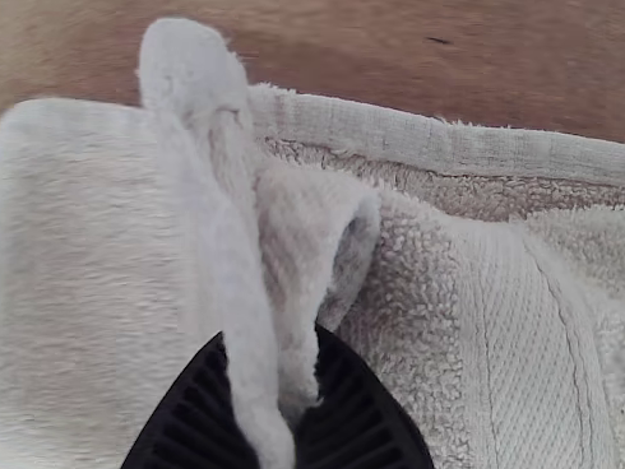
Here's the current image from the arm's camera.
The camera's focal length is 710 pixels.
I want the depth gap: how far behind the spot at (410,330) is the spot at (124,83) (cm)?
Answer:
2.9
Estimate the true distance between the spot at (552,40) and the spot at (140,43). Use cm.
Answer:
12.0
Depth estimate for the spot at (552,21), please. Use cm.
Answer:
18.9
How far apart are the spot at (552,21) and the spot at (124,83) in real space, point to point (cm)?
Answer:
12.7
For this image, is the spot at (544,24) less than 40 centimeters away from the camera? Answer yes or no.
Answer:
yes
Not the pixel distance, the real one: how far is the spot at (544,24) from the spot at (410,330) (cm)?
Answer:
10.0
